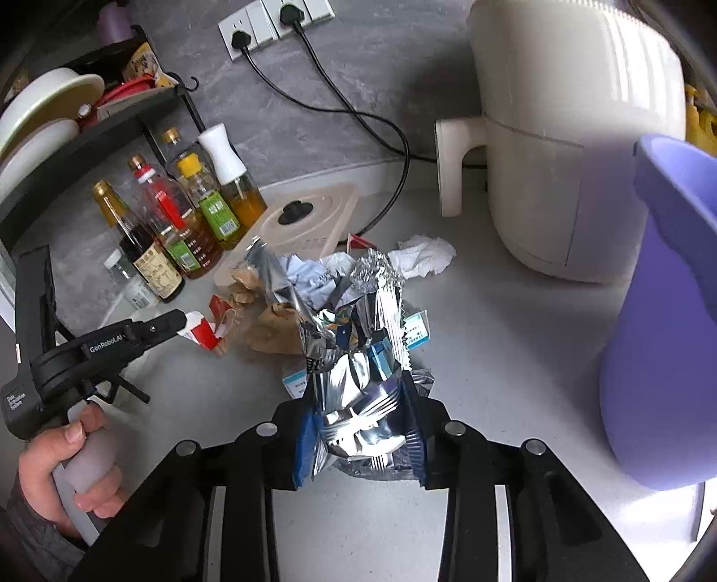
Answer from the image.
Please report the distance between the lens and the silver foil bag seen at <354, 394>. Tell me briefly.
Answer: Approximately 96 mm.
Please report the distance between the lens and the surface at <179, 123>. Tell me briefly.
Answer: Approximately 355 mm.
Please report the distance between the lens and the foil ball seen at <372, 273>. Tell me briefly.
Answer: Approximately 236 mm.
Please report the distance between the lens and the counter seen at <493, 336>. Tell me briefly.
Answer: Approximately 201 mm.
